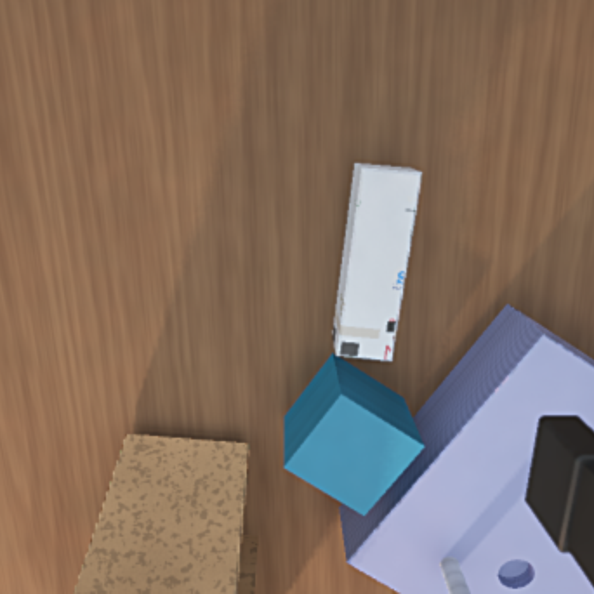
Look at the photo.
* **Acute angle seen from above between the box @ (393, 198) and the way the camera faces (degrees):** 10
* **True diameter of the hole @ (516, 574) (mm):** 12
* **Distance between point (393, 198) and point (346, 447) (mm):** 78
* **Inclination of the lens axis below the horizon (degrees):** 72
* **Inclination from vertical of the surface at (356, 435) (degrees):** 90
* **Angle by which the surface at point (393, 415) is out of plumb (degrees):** 1
